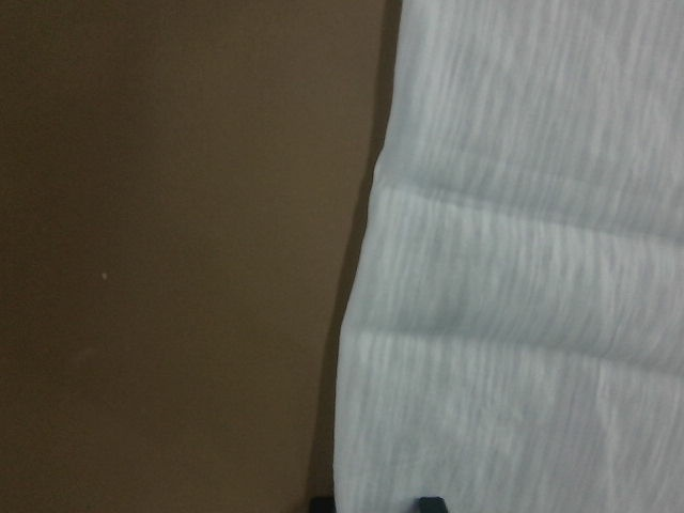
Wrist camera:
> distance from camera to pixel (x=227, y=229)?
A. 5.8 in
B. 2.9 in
A
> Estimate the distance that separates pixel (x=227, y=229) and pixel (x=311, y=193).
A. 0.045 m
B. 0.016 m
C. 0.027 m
C
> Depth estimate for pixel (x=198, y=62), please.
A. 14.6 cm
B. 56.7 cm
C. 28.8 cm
A
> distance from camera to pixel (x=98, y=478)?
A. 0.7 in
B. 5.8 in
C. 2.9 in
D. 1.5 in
B
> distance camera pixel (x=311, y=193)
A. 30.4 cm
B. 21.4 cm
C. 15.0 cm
C
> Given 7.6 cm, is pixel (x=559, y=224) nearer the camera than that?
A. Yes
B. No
B
